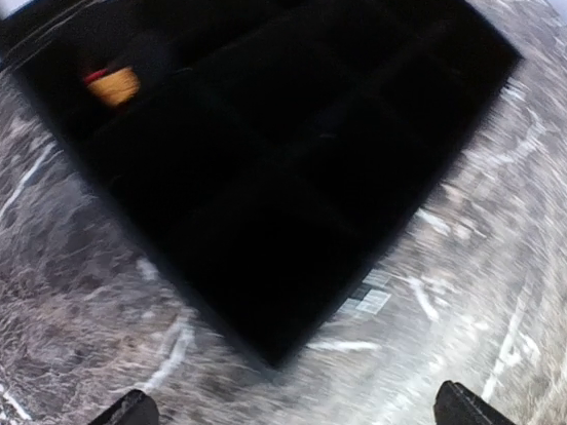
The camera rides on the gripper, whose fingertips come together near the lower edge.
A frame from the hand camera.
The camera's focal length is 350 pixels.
Going 28 centimetres along the direction the fingers point: short of the black case at (305, 105) still? Yes or no? -> No.
The black case at (305, 105) is the target. How far do I shift sideways and vertically to align? Tell me briefly. -> Adjust 0.7 centimetres right and 6.7 centimetres up.
